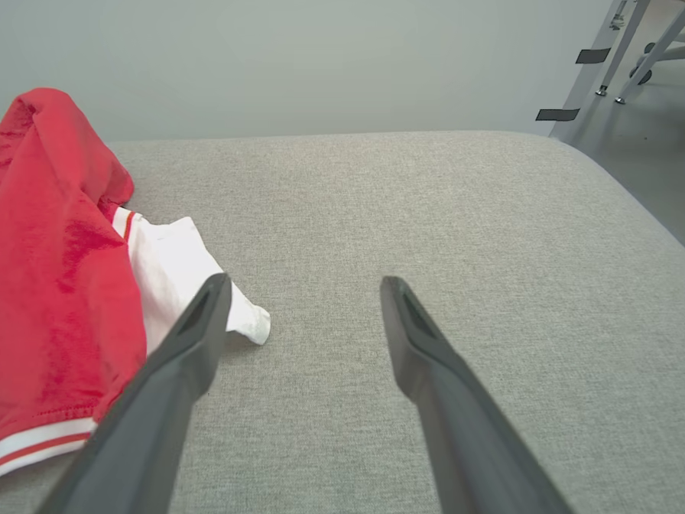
point x=250, y=248 → point x=333, y=261 length (centimetres): 6.4
point x=310, y=355 camera depth (centimetres): 22.5
sensor-to-point x=333, y=261 distance (centimetres): 27.7
depth difference (point x=608, y=227 farther than point x=250, y=248) (centimetres): 6.6
depth at point x=152, y=386 (centimetres): 6.6
depth of point x=10, y=211 (centimetres): 20.8
real distance point x=310, y=355 to point x=486, y=330 (centimetres): 11.4
